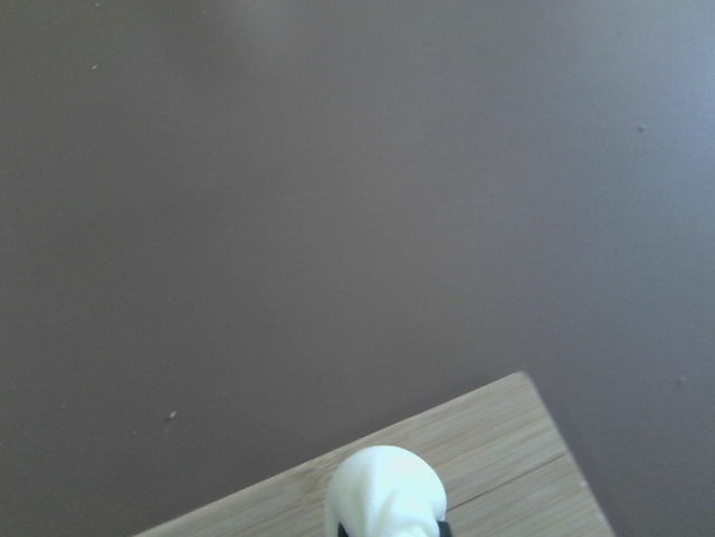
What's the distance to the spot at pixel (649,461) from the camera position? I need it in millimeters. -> About 207 millimeters.
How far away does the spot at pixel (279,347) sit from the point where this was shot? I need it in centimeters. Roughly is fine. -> Somewhere near 23 centimeters.
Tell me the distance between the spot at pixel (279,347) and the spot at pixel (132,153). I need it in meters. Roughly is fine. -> 0.14 meters
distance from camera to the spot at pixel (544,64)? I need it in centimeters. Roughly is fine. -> I'd estimate 32 centimeters.
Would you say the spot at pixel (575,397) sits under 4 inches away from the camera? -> No
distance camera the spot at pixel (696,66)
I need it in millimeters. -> That's 320 millimeters.
